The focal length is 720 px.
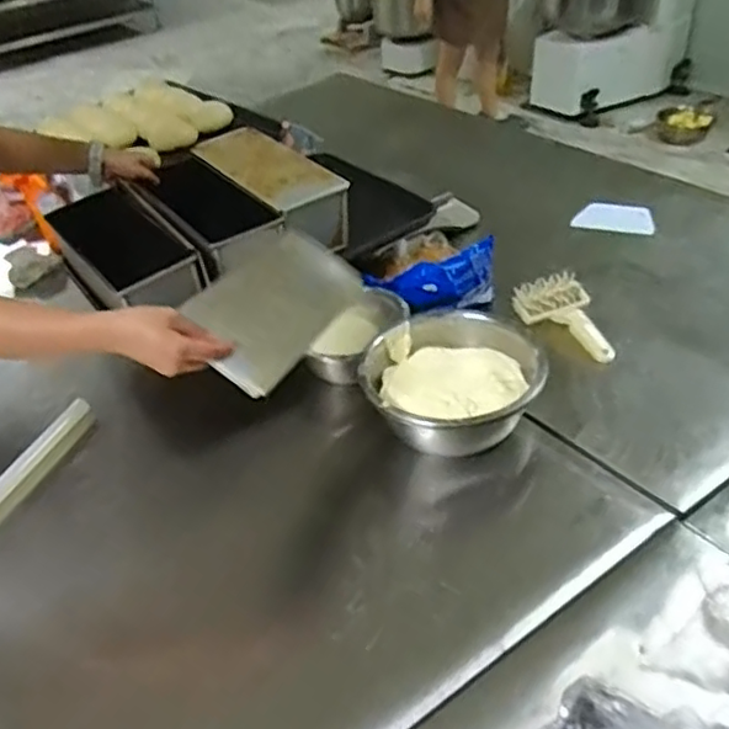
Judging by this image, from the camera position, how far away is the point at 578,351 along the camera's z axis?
3.838ft

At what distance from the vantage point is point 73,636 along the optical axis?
2.932 feet

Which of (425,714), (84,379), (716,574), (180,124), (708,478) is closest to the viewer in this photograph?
(425,714)

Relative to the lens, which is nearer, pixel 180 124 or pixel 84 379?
pixel 84 379

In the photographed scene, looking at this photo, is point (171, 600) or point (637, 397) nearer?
point (171, 600)

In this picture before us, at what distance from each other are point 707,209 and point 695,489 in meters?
0.768

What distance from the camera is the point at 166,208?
4.450 ft

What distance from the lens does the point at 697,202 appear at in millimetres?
1513

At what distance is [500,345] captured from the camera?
1083mm

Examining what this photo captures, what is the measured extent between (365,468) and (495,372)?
0.264 meters

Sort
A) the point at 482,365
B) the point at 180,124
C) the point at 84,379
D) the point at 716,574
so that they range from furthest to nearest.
the point at 180,124, the point at 84,379, the point at 482,365, the point at 716,574

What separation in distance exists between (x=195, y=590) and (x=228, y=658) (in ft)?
0.386

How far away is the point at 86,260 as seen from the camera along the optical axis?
51.94 inches

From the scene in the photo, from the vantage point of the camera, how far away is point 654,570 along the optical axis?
2.748 ft

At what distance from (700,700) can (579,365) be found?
530mm

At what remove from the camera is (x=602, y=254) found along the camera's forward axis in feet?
4.694

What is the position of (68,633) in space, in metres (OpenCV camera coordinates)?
(-0.388, 0.352, 0.894)

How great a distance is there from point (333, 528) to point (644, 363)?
1.801 feet

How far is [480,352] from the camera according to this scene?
1.097m

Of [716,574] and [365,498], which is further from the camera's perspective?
[365,498]

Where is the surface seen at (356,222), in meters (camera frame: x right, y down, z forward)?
(-0.018, -0.285, 1.485)

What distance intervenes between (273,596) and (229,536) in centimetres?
12.4

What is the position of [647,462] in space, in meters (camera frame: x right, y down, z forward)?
(0.379, 0.133, 0.980)
